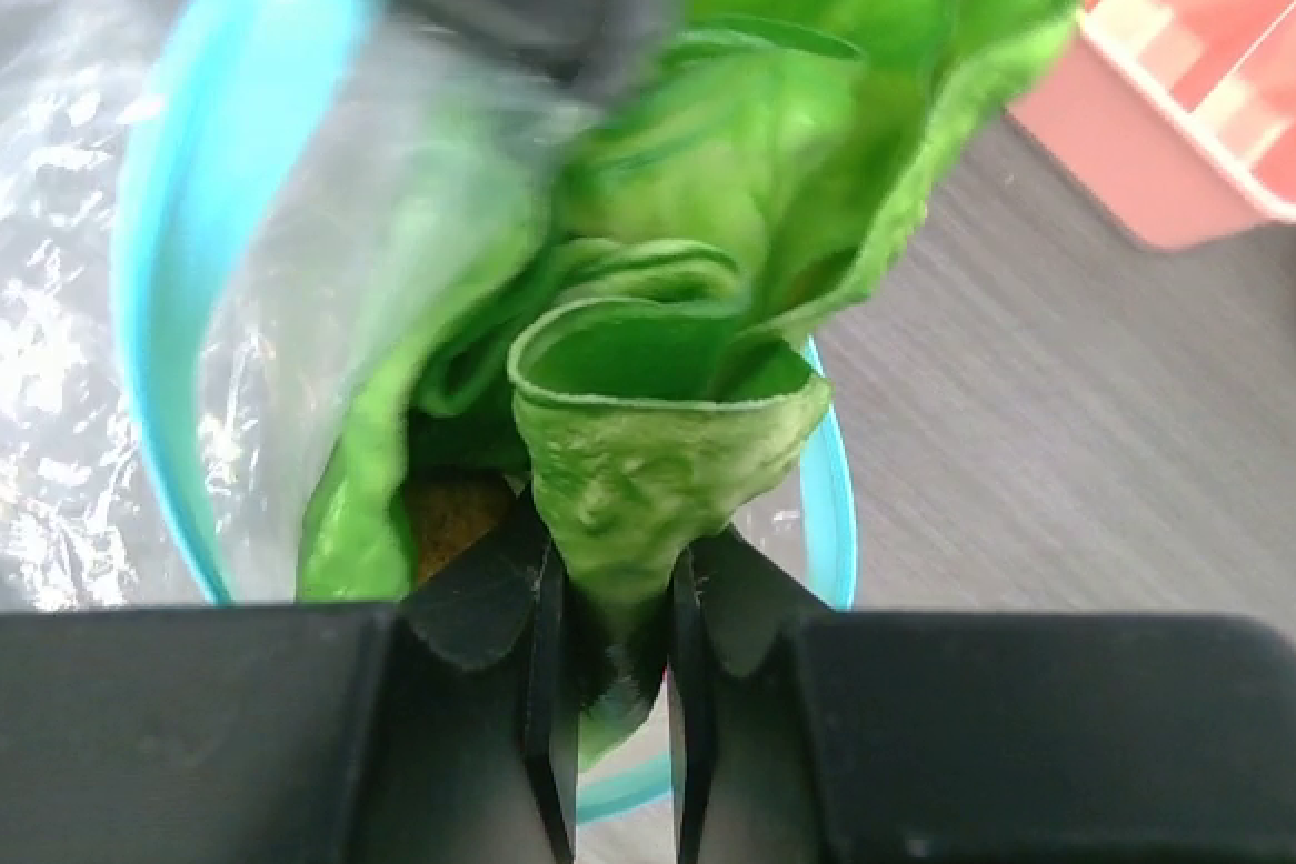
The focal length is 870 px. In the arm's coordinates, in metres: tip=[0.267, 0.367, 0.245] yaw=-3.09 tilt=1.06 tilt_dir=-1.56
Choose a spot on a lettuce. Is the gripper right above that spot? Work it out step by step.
Lettuce: pixel (796, 134)
Spot straight below the gripper: (627, 481)
Gap right in the picture ≈ 0.021 m
Gap up in the picture ≈ 0.046 m
Picture right, in the arm's axes = (cos(yaw), sin(yaw)) = (cos(-3.09), sin(-3.09)) = (-0.999, -0.052)
Picture up, in the arm's axes = (-sin(yaw), cos(yaw)) = (0.052, -0.999)
Move = gap right * picture right + gap up * picture up = 0.021 * (-0.999, -0.052) + 0.046 * (0.052, -0.999) = (-0.019, -0.047) m
Goal = tip + move = (0.267, 0.367) + (-0.019, -0.047) = (0.248, 0.320) m
Length of the move = sqrt((-0.019)^2 + (-0.047)^2) = 0.051 m
Lined up (within 0.02 m)? 0.051 >= 0.02, so no
